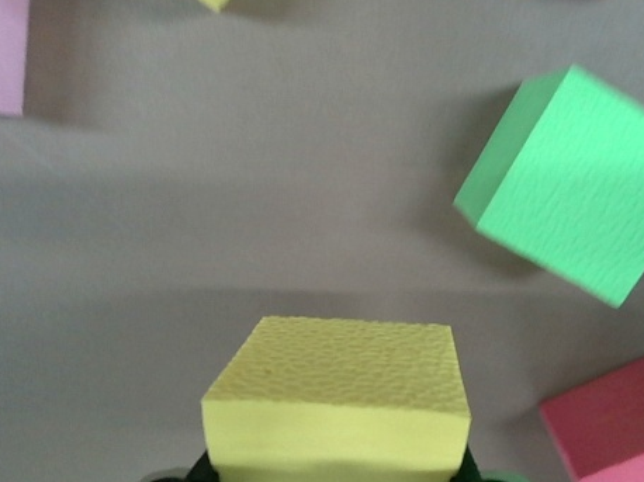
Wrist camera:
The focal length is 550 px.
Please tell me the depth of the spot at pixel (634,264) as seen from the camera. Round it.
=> about 18 cm
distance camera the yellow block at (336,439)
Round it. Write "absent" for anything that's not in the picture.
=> about 12 cm
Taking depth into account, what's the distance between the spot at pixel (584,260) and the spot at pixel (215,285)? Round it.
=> about 16 cm
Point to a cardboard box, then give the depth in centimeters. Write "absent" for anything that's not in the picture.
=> absent
